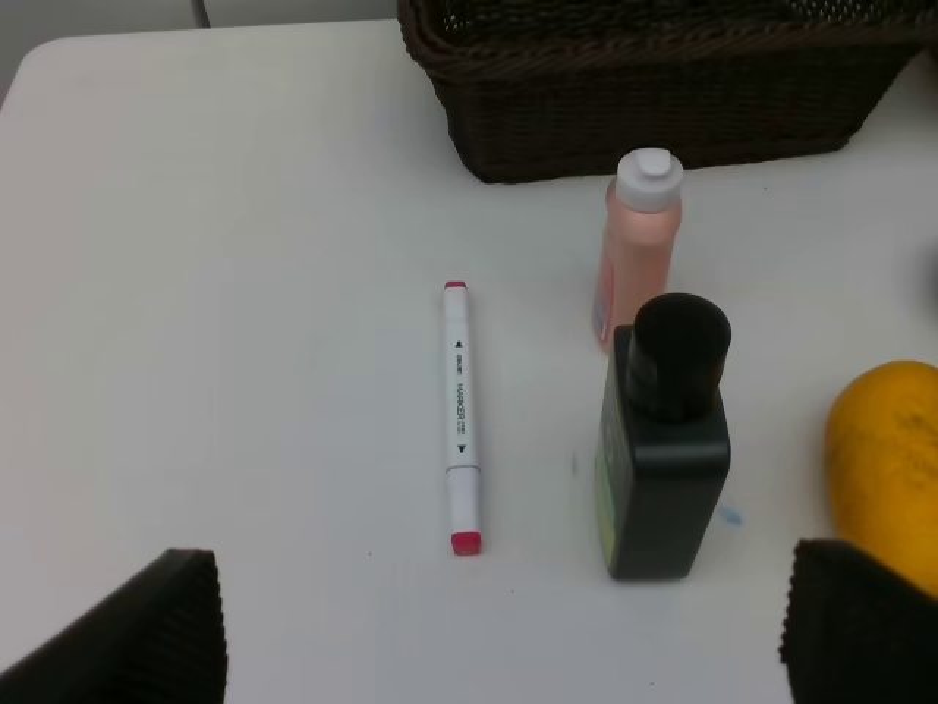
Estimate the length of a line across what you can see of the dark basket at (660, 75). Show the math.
Physical size ≈ 24.9 cm
Edge pixels: (436, 92), (885, 92)
Size in pixels = 885 - 436 = 449 px
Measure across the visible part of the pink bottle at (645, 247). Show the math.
Physical size ≈ 3.1 cm
Edge pixels: (603, 243), (671, 251)
Size in pixels = √((671 - 603)² + (251 - 243)²) = 68 px
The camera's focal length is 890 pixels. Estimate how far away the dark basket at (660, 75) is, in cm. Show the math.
Distance from the camera = focal length × physical size / size in pixels = 890 × 24.9 / 449 = 49.4 cm
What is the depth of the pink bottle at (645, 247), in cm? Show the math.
Distance from the camera = focal length × physical size / size in pixels = 890 × 3.1 / 68 = 40.6 cm
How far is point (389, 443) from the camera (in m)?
0.42
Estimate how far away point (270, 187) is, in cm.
53.5
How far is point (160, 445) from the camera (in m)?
0.43
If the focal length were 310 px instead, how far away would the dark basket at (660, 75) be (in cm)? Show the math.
Distance from the camera = focal length × physical size / size in pixels = 310 × 24.9 / 449 = 17.2 cm
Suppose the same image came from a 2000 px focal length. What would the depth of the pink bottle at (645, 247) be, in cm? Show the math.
Distance from the camera = focal length × physical size / size in pixels = 2000 × 3.1 / 68 = 91.2 cm
